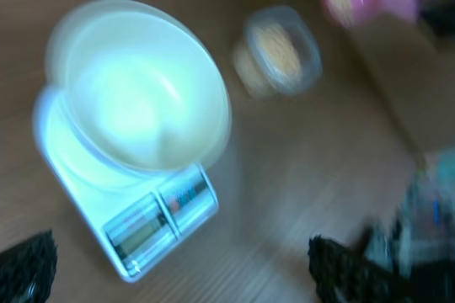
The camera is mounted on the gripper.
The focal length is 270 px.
Operator: With respect to the TCP, which is closer, the white bowl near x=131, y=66 or the small white scale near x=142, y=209?
Robot: the small white scale
